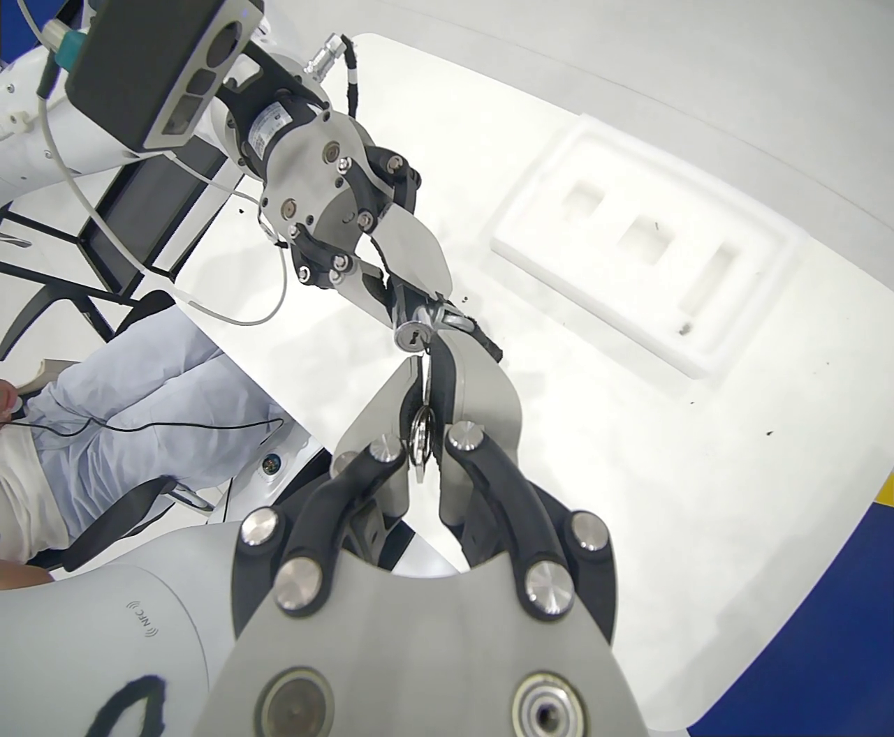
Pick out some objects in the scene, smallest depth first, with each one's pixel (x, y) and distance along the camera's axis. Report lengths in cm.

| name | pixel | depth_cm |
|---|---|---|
| white foam tray | [681, 262] | 38.6 |
| black chair | [147, 202] | 91.5 |

